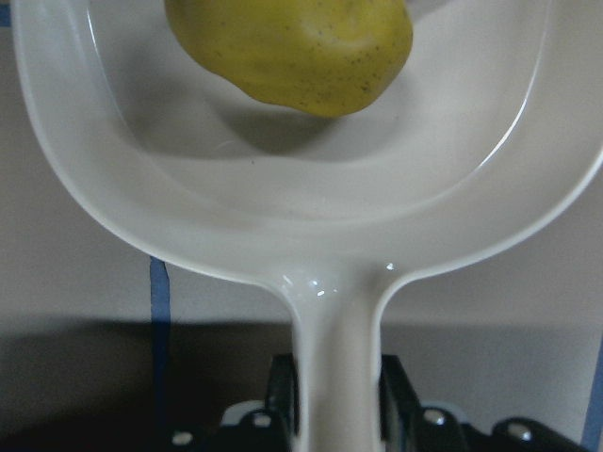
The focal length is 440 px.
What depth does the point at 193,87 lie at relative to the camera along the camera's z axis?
0.211 metres

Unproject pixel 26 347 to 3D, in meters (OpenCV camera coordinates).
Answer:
(-0.152, 0.067, 0.240)

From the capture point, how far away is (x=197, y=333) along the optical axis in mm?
236

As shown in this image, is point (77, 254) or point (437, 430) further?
point (77, 254)

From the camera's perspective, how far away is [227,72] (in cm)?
18.2

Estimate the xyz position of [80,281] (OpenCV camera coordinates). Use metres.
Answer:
(-0.118, 0.029, 0.232)

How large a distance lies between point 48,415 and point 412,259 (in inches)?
8.84

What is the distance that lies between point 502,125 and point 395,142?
0.051 m

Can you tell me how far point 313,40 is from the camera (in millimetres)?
154

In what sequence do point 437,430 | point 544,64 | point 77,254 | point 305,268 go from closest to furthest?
point 437,430 → point 305,268 → point 544,64 → point 77,254

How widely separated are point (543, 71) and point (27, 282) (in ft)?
0.914

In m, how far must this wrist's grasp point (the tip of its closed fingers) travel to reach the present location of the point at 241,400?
0.103

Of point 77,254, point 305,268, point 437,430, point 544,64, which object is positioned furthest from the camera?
point 77,254

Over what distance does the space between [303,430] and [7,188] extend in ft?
0.630

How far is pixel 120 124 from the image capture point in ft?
0.697

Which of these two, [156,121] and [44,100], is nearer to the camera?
[44,100]

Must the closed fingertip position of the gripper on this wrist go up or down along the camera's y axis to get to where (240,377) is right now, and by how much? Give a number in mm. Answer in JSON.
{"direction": "down", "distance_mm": 25}

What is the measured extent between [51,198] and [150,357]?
3.88 inches

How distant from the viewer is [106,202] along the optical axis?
16.8 cm

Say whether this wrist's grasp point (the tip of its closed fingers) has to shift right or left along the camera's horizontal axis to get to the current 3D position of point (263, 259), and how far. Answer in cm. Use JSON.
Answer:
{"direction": "left", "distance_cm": 2.7}

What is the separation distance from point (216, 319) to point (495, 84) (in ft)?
0.603

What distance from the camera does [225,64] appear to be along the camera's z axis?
0.583ft

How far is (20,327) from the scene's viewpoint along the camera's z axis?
0.238 meters

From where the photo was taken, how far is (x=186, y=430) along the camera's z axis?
0.352 ft

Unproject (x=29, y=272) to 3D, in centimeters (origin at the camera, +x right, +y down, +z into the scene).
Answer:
(-14.5, 2.5, 23.2)

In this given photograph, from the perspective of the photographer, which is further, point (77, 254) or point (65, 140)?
point (77, 254)

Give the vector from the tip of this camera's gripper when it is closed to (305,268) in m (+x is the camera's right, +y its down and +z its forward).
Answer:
(-0.011, -0.041, 0.006)
